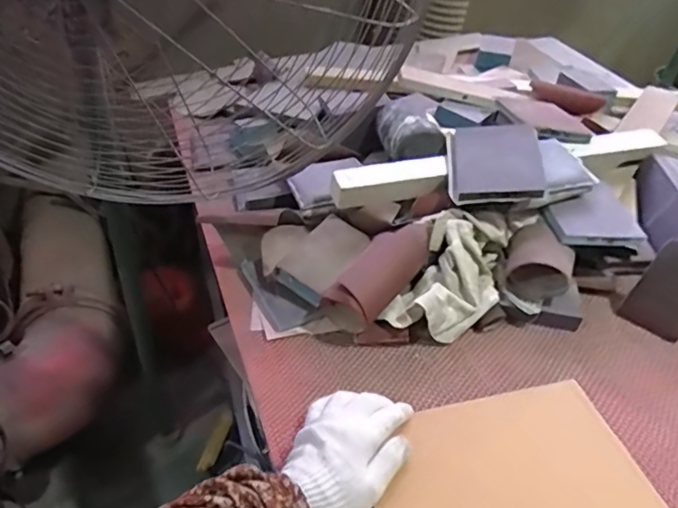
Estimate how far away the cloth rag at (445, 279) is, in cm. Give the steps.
Endpoints: (495, 213), (431, 338)
Real span ≈ 17.0 cm
Apparent span = √((495 − 431)² + (338 − 213)²) = 140 px
Focal length ≈ 540 px
Depth = focal length × real span / apparent span = 540 × 17.0 / 140 = 65.6 cm
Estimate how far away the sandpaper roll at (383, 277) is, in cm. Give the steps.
Endpoints: (429, 222), (333, 323)
Real span ≈ 16.8 cm
Apparent span = √((429 − 333)² + (323 − 222)²) = 139 px
Depth = focal length × real span / apparent span = 540 × 16.8 / 139 = 65.3 cm
